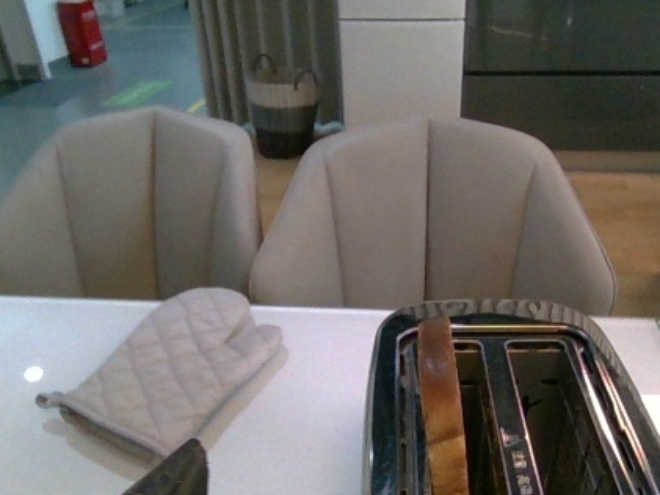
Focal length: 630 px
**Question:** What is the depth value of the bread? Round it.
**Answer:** 0.31 metres

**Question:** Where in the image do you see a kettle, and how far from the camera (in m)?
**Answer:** Kettle not visible

